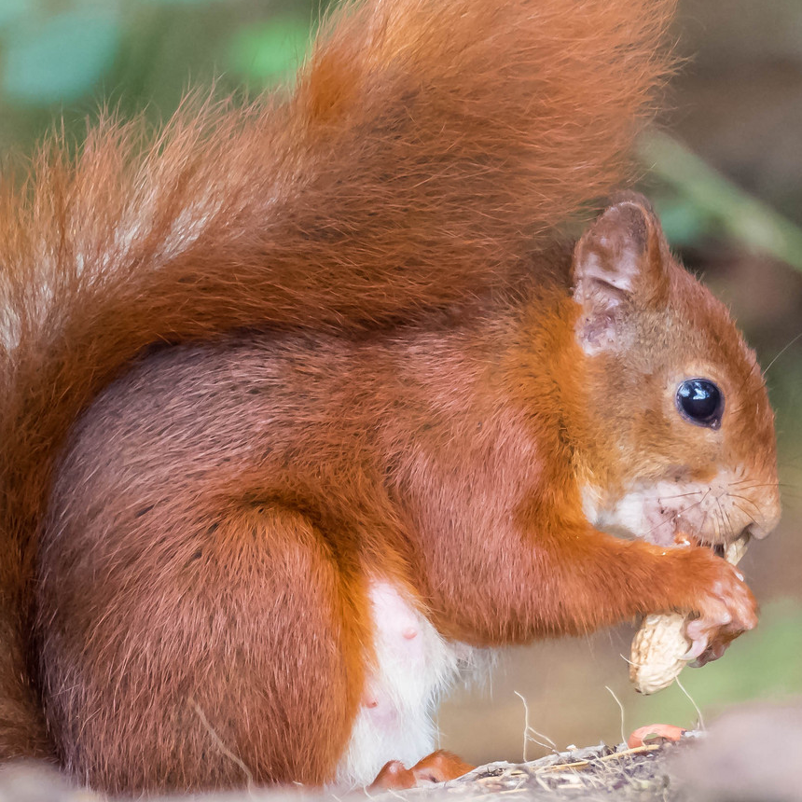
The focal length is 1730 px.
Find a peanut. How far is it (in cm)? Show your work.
Location: (665, 642)
Opposite edges: (633, 688), (740, 538)
Size in the image = sqrt((740 - 633)^2 + (688 - 538)^2) = 184 px
Real size: about 3.7 cm
Distance from the camera = focal length * real size / size in the image = 1730 * 3.7 / 184 = 34.8 cm
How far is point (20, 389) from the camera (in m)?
0.333
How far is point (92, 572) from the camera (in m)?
0.329
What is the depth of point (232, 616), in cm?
32.1
